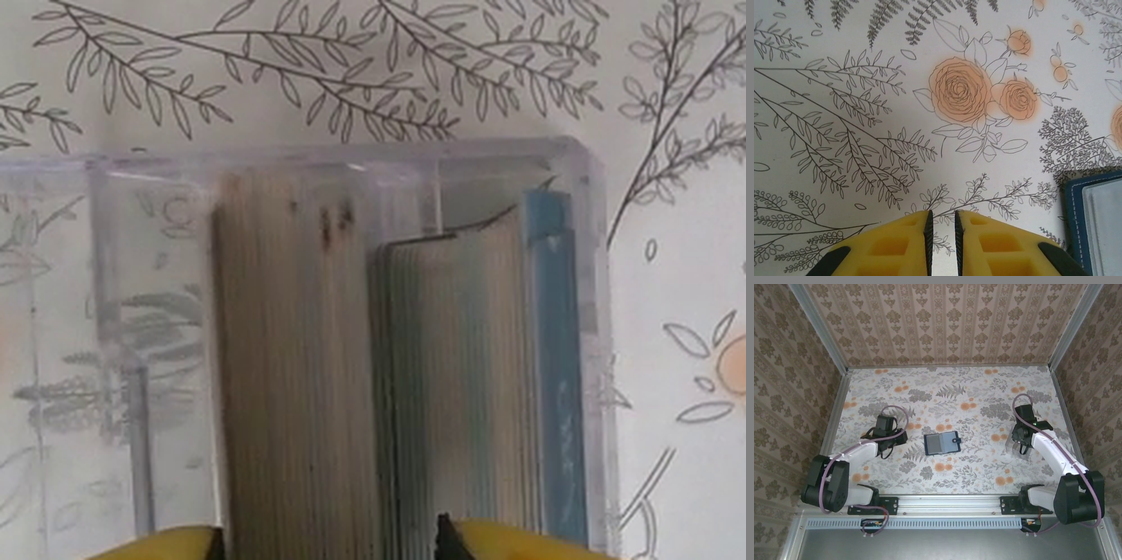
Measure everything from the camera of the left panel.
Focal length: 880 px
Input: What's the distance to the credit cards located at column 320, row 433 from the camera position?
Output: ~4.0 inches
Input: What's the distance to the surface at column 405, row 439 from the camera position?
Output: ~4.6 inches
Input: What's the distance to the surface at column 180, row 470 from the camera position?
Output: ~6.5 inches
